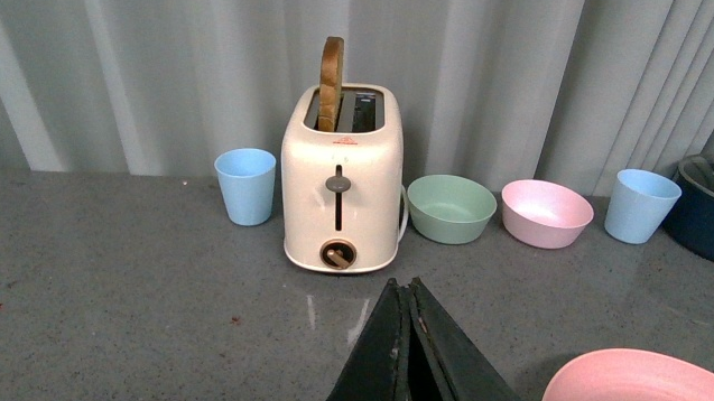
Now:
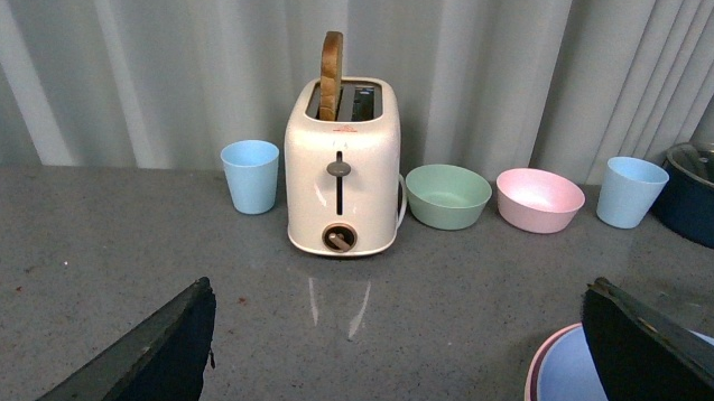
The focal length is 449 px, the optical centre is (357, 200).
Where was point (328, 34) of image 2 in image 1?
[329, 39]
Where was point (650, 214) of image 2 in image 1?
[661, 229]
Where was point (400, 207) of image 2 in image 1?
[402, 220]
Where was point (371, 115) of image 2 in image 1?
[372, 125]
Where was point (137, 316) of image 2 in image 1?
[123, 337]
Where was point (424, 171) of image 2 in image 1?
[426, 182]
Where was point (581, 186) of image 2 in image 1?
[588, 198]
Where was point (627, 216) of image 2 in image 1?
[636, 231]
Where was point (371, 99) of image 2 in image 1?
[373, 107]
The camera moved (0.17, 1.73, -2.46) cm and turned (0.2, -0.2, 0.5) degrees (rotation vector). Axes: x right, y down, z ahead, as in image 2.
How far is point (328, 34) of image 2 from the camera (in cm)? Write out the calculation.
In image 1: (329, 39)
Lens distortion: small
Without the rotation = (329, 39) rotated by (-0.2, 0.2, -0.5) degrees = (329, 41)
Parallax in y = 41 - 34 = 7 px, too small to triangulate
Estimated depth: about 51.3 cm
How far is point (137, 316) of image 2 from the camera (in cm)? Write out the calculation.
In image 1: (123, 337)
Lens distortion: small
Without the rotation = (123, 337) rotated by (-0.2, 0.2, -0.5) degrees = (126, 340)
Parallax in y = 340 - 316 = 24 px
Pixels from centre = 340 - 200 = 140 px
Depth = (focal length * move down - pixels from centre * move ahead) / parallax = (449 * 1.73 - 140 * (-2.46)) / 24 = (776.77 - (-344.4)) / 24 = 1121.17 / 24 = 46.7 cm
